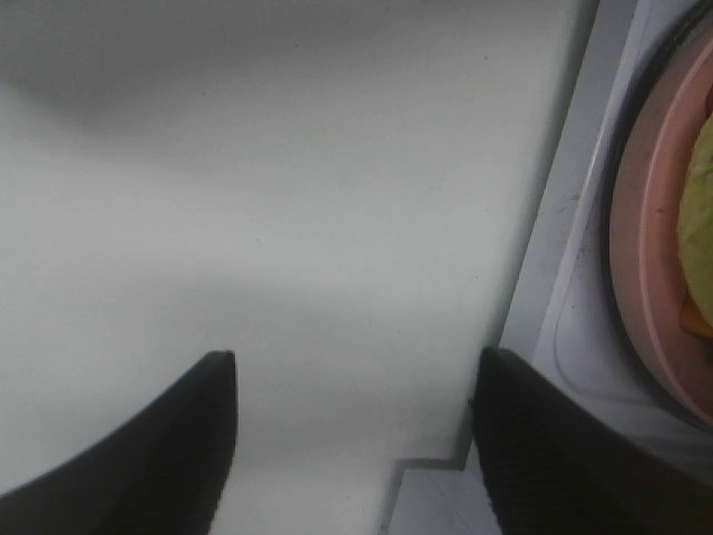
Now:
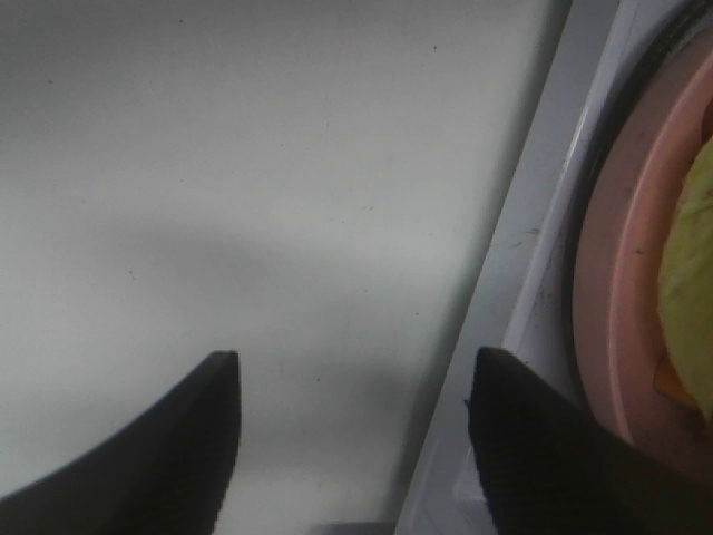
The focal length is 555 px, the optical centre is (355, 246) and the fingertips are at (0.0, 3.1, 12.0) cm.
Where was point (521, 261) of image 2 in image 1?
[565, 222]
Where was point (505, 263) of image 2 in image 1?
[552, 226]
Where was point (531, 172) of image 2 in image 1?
[570, 150]
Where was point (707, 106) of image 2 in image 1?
[710, 87]
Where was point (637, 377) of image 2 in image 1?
[665, 317]
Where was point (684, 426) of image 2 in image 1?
[707, 359]
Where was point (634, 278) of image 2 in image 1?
[657, 232]
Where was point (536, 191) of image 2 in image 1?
[574, 165]
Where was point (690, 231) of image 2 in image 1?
[700, 189]
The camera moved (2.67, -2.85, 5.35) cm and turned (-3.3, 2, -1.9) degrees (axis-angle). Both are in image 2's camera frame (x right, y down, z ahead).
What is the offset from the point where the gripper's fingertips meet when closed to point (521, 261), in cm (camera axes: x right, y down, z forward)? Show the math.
Same point in image 1: (565, 222)
Lens distortion: small
Without the rotation = (565, 222) rotated by (3.3, -2, 1.9) degrees = (545, 197)
Shift in y = 197 - 261 = -64 px
Pixels from centre = 197 - 246 = -49 px
Depth = (focal length × move down - pixels from centre × move ahead) / shift = (555 × (-2.85) - (-49) × 5.35) / (-64) = (-1581.75 - (-262.15)) / (-64) = -1319.6 / (-64) = 20.6 cm
Right of the camera = (x - centre x) × depth / focal length = (521 - 355) × 20.6 / 555 = 6.2 cm
Down from the camera = (y - centre y) × depth / focal length = (261 - 246) × 20.6 / 555 = 0.6 cm
From the fingertips = (right, down, depth) - fingertips = (6.2, 0.6, 20.6) - (0.0, 3.1, 12.0) = (6.2, -2.5, 8.6) cm
Between the fingers? no
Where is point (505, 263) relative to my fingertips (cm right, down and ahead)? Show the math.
Same point in image 1: (552, 226)
Lens distortion: small
Without the rotation = (552, 226) rotated by (3.3, -2, 1.9) degrees = (532, 200)
Shift in y = 200 - 263 = -63 px
Pixels from centre = 200 - 246 = -46 px
Depth = (focal length × move down - pixels from centre × move ahead) / shift = (555 × (-2.85) - (-46) × 5.35) / (-63) = (-1581.75 - (-246.1)) / (-63) = -1335.65 / (-63) = 21.2 cm
Right of the camera = (x - centre x) × depth / focal length = (505 - 355) × 21.2 / 555 = 5.7 cm
Down from the camera = (y - centre y) × depth / focal length = (263 - 246) × 21.2 / 555 = 0.6 cm
From the fingertips = (right, down, depth) - fingertips = (5.7, 0.6, 21.2) - (0.0, 3.1, 12.0) = (5.7, -2.5, 9.2) cm
Between the fingers? no
